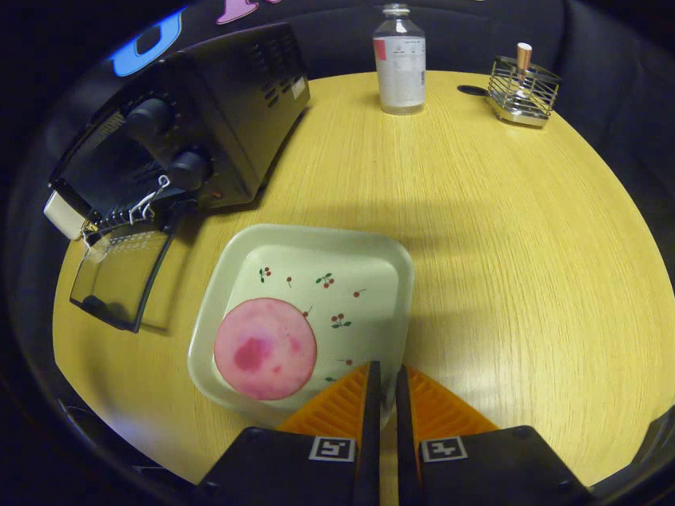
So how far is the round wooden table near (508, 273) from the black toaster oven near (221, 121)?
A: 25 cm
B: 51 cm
A
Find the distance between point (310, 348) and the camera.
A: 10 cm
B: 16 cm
B
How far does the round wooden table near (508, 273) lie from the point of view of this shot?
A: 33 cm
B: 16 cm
B
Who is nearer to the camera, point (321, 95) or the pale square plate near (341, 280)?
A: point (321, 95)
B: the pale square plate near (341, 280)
B
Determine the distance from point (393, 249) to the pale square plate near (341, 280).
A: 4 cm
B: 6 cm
A
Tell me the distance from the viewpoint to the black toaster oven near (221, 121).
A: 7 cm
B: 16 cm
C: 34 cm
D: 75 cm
B
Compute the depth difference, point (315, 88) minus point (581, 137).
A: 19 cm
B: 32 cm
A
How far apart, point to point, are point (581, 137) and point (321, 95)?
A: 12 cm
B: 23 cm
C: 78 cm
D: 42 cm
D
